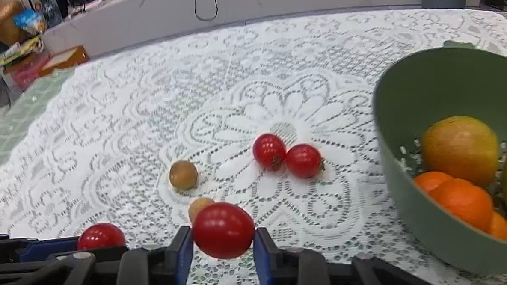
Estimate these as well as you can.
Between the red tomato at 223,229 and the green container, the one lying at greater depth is the green container.
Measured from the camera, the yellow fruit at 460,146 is 18.2 centimetres away.
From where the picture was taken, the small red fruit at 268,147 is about 27.8 centimetres away.
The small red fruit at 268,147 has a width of 3.1 centimetres.
